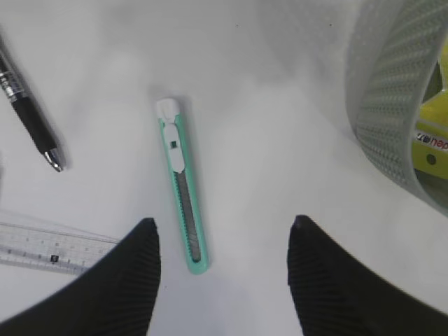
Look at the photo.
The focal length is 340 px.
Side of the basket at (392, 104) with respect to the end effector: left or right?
right

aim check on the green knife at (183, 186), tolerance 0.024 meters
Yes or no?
No.

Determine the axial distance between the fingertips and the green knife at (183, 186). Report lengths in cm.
11

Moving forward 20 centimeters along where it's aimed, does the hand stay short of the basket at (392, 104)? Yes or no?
No.

